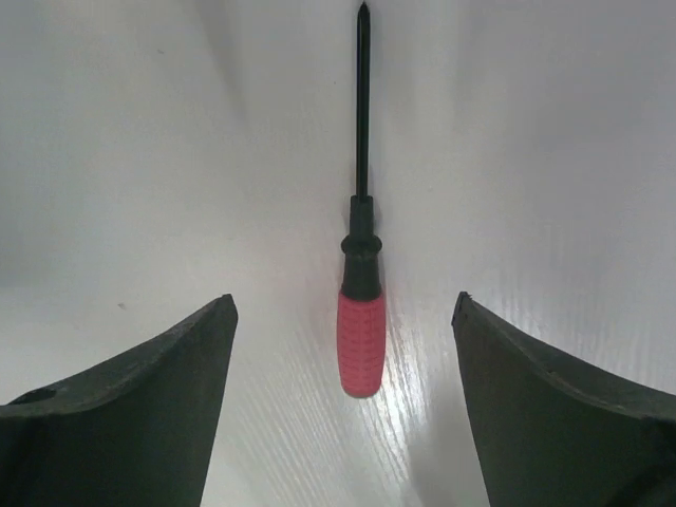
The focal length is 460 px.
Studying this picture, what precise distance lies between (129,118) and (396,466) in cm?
24.4

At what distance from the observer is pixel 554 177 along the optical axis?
0.586 ft

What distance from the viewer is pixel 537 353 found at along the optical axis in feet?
0.312

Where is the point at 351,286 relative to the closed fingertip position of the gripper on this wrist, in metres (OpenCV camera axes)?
(0.004, -0.002, 0.051)

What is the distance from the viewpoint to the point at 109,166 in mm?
192

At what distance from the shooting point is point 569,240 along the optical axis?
192 millimetres

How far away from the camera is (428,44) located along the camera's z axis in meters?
0.159

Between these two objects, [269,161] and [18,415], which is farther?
[269,161]

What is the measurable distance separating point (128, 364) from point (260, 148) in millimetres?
113

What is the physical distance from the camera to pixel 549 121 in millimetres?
168

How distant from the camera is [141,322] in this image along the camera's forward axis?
237mm

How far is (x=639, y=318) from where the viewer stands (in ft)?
0.689

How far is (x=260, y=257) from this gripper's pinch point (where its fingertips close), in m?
0.073

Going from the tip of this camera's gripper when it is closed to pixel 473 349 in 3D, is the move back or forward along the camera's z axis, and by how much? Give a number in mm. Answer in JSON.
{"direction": "back", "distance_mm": 26}

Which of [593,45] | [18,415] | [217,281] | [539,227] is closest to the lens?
[18,415]

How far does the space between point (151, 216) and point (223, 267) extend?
0.127 ft

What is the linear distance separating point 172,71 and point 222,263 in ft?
0.278

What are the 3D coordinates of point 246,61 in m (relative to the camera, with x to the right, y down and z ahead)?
(-0.034, -0.070, 0.168)

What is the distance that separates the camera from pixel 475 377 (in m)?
0.122

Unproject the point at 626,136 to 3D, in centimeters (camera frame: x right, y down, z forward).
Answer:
(10.9, -4.4, 16.8)

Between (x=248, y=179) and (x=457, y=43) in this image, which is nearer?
(x=457, y=43)

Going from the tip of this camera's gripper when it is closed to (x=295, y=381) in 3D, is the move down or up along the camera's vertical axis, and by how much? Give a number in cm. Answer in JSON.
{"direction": "down", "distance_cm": 5.4}

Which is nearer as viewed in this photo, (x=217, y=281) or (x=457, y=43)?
(x=457, y=43)

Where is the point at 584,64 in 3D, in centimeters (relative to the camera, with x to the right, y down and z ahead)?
(8.7, -6.7, 15.8)

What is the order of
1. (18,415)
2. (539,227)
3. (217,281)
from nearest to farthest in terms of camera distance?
(18,415), (539,227), (217,281)

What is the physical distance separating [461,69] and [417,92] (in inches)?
0.67
